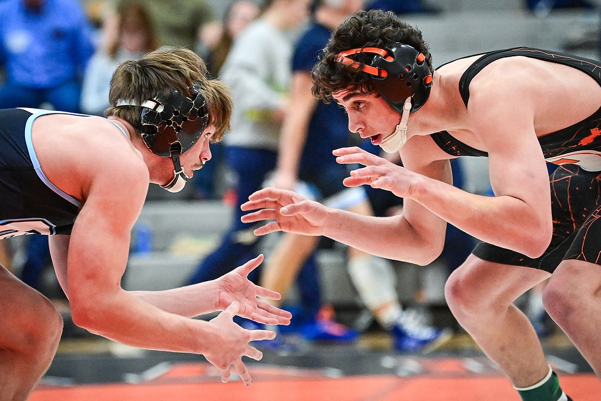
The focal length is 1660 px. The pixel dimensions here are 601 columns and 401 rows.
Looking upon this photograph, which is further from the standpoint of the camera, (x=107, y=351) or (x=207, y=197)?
(x=207, y=197)

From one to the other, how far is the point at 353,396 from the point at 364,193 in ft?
12.6

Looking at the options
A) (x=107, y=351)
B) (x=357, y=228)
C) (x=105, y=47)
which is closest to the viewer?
(x=357, y=228)

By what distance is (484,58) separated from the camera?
5385 millimetres

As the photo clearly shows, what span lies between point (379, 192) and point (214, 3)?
7.14 m

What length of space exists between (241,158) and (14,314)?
6358mm

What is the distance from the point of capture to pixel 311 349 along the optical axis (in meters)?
10.9

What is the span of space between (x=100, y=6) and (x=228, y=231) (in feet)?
20.4

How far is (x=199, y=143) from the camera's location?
513 centimetres

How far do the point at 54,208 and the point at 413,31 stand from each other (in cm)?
148

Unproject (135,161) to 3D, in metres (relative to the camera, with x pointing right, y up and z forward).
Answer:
(-0.46, 0.11, 4.59)

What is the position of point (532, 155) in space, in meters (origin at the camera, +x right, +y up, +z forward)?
(0.68, 0.13, 4.85)

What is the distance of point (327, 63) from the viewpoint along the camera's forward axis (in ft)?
18.7

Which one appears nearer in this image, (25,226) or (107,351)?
(25,226)

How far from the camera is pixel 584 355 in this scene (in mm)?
5326

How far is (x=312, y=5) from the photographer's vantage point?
11353 millimetres

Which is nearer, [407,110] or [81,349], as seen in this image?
[407,110]

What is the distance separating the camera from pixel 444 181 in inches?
245

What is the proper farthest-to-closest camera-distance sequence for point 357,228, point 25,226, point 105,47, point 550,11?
point 550,11
point 105,47
point 357,228
point 25,226

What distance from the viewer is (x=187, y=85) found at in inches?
197

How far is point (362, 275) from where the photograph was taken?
37.0ft

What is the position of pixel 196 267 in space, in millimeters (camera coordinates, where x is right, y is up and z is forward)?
(-777, -497, 12427)

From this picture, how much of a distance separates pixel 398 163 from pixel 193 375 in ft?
10.2
